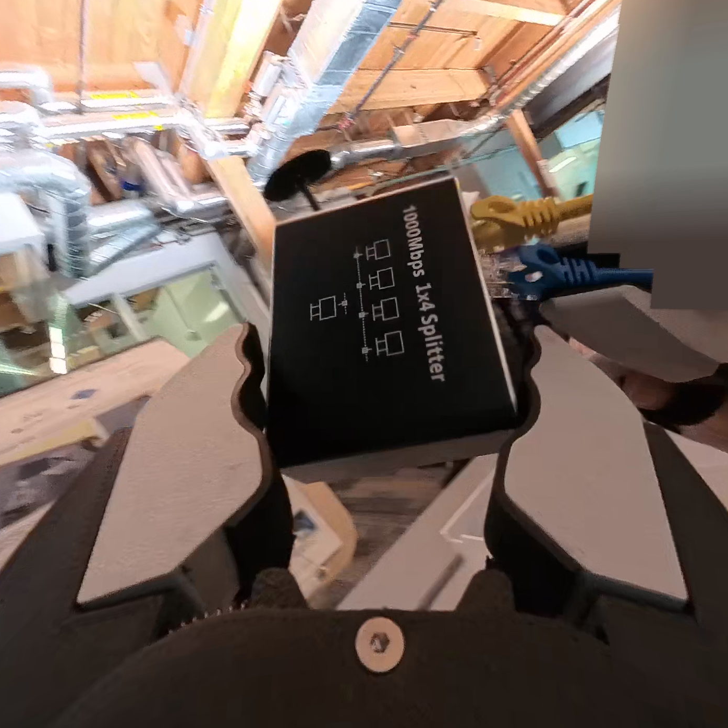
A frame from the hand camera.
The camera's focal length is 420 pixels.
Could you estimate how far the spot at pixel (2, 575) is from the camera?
The depth is 6.6 cm.
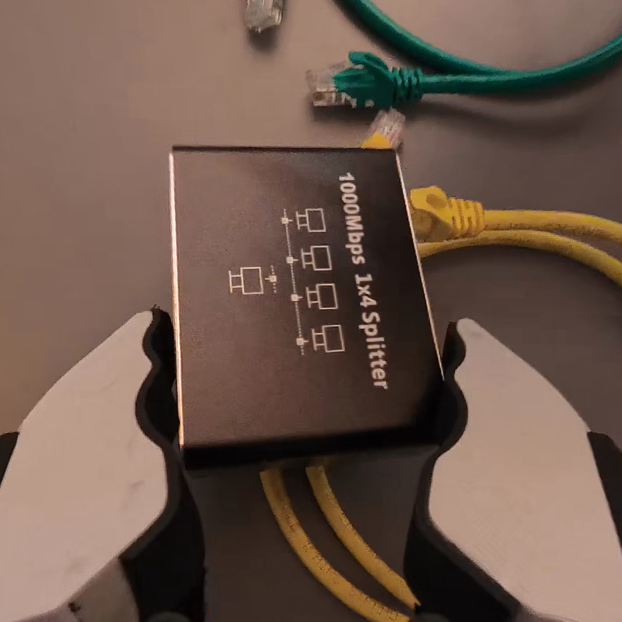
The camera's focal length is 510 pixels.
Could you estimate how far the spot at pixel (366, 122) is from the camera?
The depth is 18.8 cm.
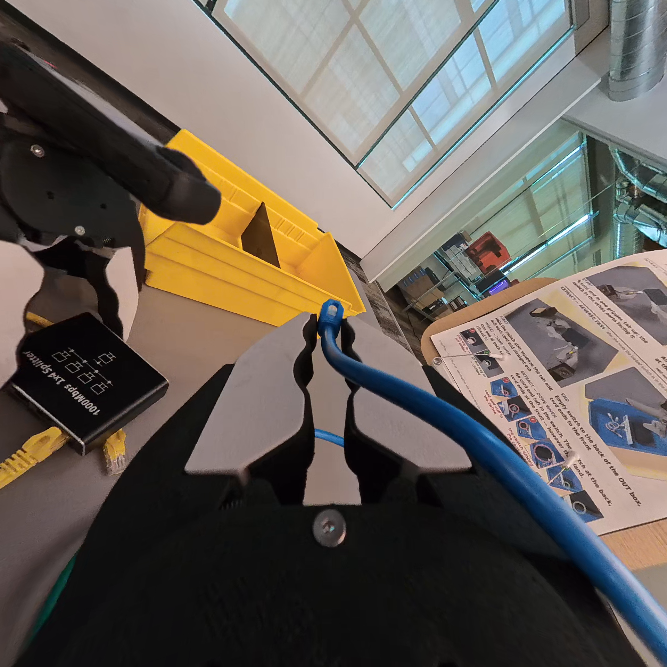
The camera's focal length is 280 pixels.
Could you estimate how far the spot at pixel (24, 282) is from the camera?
The depth is 15.5 cm.
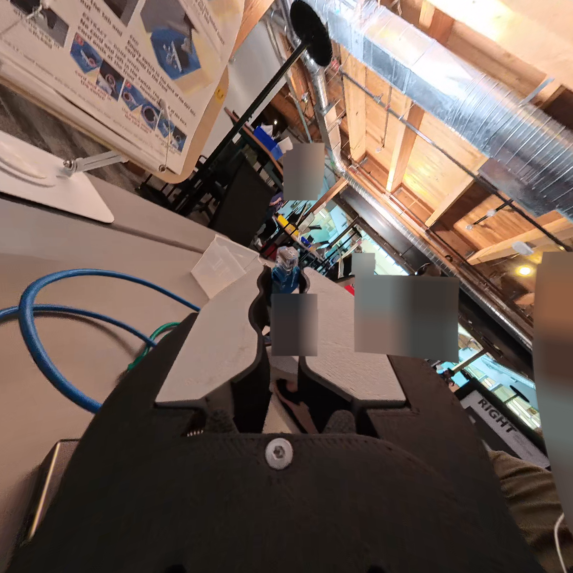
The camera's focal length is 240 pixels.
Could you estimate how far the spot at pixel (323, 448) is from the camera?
The depth is 5.1 cm.
